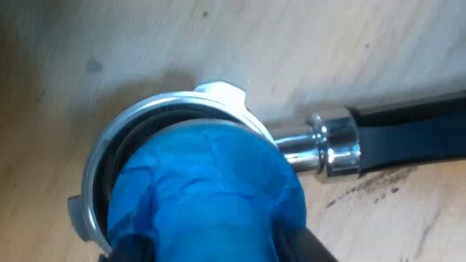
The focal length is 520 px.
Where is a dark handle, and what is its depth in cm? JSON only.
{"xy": [424, 130], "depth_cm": 17.8}
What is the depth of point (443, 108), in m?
0.179
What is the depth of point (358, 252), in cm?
20.8
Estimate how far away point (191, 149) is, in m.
0.123
